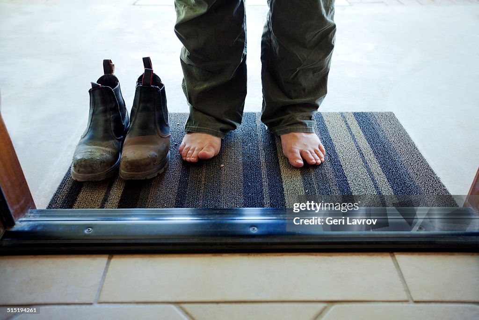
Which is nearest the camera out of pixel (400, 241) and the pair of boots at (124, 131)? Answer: Closer: pixel (400, 241)
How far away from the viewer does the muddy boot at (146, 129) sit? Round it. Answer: That's 0.99 m.
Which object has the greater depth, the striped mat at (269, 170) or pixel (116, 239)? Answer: That's the striped mat at (269, 170).
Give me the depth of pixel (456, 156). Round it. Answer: The camera is 1.05 m from pixel (456, 156).
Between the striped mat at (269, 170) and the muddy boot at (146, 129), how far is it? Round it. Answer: roughly 0.27 m
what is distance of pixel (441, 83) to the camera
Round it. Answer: Approximately 1.35 m.
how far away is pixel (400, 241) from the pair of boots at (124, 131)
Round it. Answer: Roughly 0.62 m in a straight line.
